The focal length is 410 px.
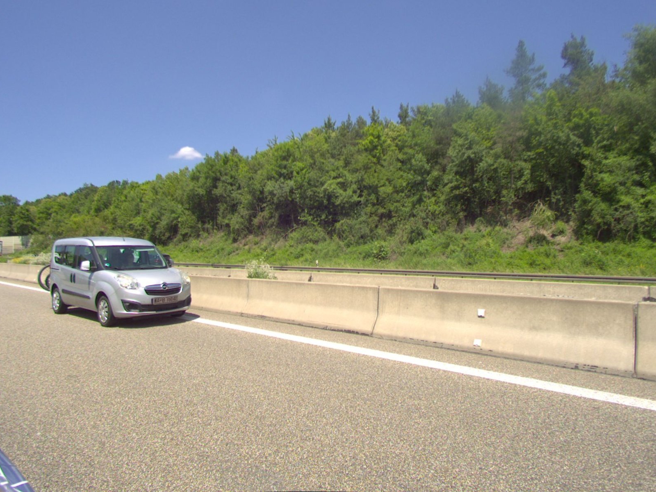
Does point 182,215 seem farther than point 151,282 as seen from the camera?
Yes

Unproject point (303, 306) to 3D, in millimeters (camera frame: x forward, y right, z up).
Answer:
(8082, -494, -1170)

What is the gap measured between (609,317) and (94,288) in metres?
8.66

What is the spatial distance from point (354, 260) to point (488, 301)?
107 ft

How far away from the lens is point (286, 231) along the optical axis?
51379 mm

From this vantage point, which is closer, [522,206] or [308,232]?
[522,206]

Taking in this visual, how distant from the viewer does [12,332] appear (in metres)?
7.32

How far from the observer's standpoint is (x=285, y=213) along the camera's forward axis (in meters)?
50.0

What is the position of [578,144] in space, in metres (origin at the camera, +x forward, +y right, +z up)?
(31.90, 18.96, 7.53)

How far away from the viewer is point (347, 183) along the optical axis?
141 ft

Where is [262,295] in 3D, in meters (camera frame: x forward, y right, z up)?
(8.93, -1.44, -1.06)

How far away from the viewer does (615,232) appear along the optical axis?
28.6m

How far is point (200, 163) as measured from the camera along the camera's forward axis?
64868 millimetres

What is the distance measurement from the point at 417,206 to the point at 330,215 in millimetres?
11204

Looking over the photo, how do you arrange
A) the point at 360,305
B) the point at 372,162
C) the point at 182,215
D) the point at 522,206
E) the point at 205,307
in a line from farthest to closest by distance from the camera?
1. the point at 182,215
2. the point at 372,162
3. the point at 522,206
4. the point at 205,307
5. the point at 360,305

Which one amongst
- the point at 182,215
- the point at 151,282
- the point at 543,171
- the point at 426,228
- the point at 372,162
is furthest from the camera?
the point at 182,215

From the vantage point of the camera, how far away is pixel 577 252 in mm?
28138

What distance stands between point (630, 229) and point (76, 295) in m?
31.2

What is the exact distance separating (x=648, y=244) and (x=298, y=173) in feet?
113

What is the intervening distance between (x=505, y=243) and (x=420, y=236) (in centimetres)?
731

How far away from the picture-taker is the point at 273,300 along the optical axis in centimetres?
868

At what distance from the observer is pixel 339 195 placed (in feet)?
139

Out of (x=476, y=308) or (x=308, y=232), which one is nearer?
(x=476, y=308)
